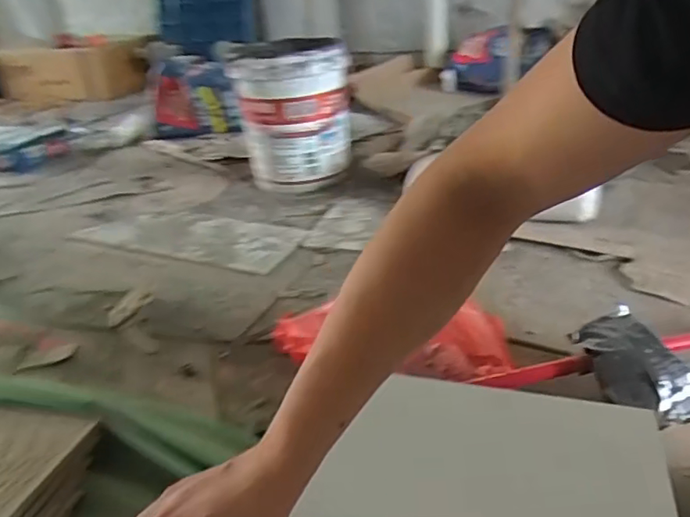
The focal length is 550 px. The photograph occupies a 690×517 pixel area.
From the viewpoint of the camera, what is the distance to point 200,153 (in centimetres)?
187.4

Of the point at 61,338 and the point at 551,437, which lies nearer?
the point at 551,437

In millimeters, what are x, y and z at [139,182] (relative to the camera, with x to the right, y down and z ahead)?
(-623, -232, 1698)

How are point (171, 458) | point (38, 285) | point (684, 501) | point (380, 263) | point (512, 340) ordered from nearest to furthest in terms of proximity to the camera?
point (380, 263)
point (684, 501)
point (171, 458)
point (512, 340)
point (38, 285)

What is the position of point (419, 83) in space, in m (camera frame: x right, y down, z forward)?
(0.310, -0.730, 2.279)

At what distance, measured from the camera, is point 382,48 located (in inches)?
106.10

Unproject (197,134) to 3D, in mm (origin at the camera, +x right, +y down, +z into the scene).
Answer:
(-537, -451, 2028)

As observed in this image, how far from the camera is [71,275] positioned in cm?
127.1

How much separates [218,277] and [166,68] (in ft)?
4.026

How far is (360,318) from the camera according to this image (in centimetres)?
40.3

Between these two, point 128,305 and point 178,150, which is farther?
point 178,150

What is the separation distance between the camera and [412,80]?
7.577ft

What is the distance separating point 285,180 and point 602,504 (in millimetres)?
1155

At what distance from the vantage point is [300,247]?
1.207 m

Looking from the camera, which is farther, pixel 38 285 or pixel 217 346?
pixel 38 285

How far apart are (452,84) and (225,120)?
37.28 inches

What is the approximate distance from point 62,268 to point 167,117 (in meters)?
0.939

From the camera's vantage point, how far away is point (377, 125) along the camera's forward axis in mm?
1984

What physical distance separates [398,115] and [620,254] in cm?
106.5

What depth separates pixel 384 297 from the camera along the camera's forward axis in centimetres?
39.8

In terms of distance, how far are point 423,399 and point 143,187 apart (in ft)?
4.295

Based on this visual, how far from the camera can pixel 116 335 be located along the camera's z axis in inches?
37.97

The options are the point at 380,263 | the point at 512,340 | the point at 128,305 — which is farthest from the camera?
the point at 128,305
